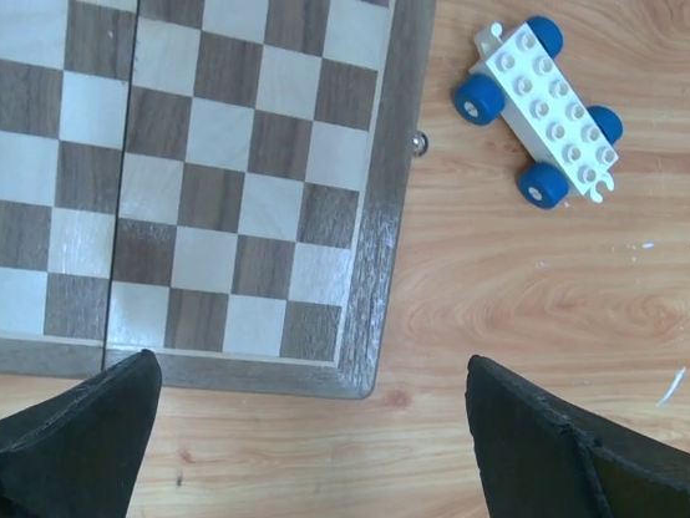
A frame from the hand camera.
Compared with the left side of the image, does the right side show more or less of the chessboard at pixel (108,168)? Less
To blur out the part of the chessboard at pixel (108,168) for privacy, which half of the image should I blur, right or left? Left
